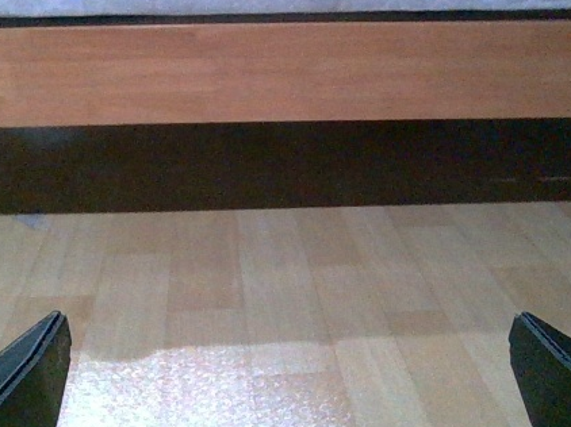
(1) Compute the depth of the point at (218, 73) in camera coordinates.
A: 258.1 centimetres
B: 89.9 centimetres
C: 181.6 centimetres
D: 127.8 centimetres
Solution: B: 89.9 centimetres
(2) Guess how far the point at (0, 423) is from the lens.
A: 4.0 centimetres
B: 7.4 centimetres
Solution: B: 7.4 centimetres
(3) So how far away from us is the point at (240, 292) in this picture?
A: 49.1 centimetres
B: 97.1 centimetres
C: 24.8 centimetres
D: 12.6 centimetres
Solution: B: 97.1 centimetres
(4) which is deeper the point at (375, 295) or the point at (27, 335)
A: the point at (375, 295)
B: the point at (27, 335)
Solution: A: the point at (375, 295)
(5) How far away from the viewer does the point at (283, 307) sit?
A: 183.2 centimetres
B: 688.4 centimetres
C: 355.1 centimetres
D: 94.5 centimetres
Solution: D: 94.5 centimetres
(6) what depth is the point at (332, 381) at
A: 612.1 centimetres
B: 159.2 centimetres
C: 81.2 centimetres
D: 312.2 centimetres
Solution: C: 81.2 centimetres
